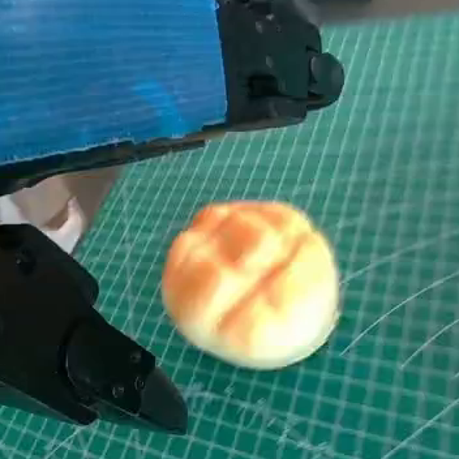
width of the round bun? around 7.4 cm
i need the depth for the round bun around 20.2 cm
